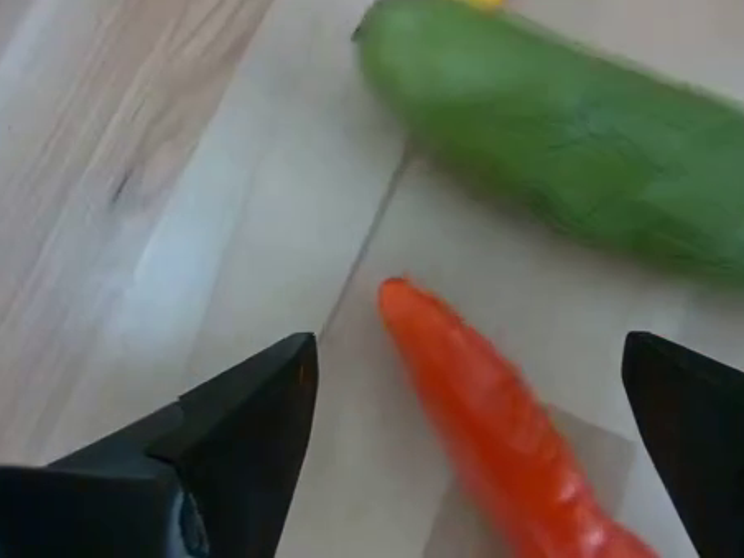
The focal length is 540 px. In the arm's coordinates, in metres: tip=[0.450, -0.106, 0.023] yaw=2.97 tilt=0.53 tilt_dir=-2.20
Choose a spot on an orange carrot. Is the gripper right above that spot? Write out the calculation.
Orange carrot: at (491, 418)
Going straight down, the gripper lands at: (461, 359)
Offset right in the picture ~ 0.006 m
Offset up in the picture ~ -0.012 m
Picture right, in the arm's axes = (cos(yaw), sin(yaw)) = (cos(2.97), sin(2.97)) = (-0.985, 0.171)
Picture up, in the arm's axes = (-sin(yaw), cos(yaw)) = (-0.171, -0.985)
Move = offset right * picture right + offset up * picture up = 0.006 * (-0.985, 0.171) + (-0.012) * (-0.171, -0.985) = (-0.004, 0.013) m
Goal = tip + move = (0.450, -0.106) + (-0.004, 0.013) = (0.446, -0.093) m
Length of the move = sqrt((-0.004)**2 + 0.013**2) = 0.014 m
Lined up (within 0.02 m)? 0.014 < 0.02, so yes
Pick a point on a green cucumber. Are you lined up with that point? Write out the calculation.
Green cucumber: at (662, 196)
Going straight down, the gripper lands at: (461, 359)
Offset right in the picture ~ 0.039 m
Offset up in the picture ~ 0.034 m
Picture right, in the arm's axes = (cos(yaw), sin(yaw)) = (cos(2.97), sin(2.97)) = (-0.985, 0.171)
Picture up, in the arm's axes = (-sin(yaw), cos(yaw)) = (-0.171, -0.985)
Move = offset right * picture right + offset up * picture up = 0.039 * (-0.985, 0.171) + 0.034 * (-0.171, -0.985) = (-0.044, -0.027) m
Goal = tip + move = (0.450, -0.106) + (-0.044, -0.027) = (0.406, -0.133) m
Length of the move = sqrt((-0.044)**2 + (-0.027)**2) = 0.052 m
Lined up (within 0.02 m)? 0.052 >= 0.02, so no
